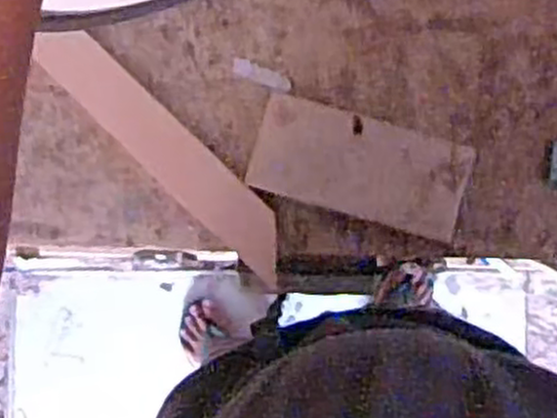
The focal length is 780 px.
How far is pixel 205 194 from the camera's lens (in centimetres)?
70.0

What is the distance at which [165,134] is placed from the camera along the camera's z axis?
2.310ft

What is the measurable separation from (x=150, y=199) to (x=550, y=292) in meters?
0.976

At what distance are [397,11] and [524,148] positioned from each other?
167mm

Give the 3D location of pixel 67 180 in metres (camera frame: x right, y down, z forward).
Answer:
(-0.190, -0.026, 0.698)

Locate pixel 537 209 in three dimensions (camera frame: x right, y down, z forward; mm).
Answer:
(229, 0, 705)

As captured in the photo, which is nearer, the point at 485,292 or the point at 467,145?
the point at 467,145

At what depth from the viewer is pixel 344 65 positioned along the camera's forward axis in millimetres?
704

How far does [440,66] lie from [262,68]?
15.9 cm

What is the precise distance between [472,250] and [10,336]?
0.969 meters

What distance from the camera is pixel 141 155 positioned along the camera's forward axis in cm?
70.2

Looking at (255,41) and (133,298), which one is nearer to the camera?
(255,41)

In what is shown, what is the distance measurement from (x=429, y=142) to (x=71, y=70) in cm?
32.7

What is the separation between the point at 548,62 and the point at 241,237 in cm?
31.6

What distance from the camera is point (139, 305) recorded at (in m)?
1.440

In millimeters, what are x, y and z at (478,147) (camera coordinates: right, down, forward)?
(178, -54, 703)

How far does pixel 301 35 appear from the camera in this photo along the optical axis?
0.707 metres

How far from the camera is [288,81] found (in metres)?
0.704

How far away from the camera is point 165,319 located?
1.445 metres

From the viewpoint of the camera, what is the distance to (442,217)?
69.7cm

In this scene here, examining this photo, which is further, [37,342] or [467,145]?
[37,342]
